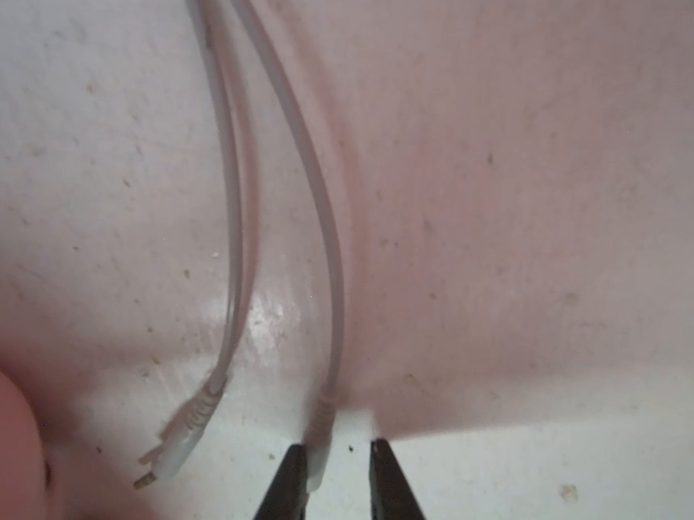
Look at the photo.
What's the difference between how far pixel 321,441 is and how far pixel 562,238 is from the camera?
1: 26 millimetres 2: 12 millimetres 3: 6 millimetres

1

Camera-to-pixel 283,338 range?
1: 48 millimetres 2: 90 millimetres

2

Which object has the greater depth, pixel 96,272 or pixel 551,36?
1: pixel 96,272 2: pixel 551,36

1

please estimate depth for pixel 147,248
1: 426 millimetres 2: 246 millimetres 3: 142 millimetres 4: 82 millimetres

4

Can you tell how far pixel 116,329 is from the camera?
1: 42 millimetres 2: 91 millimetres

2

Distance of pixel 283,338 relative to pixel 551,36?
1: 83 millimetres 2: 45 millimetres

1

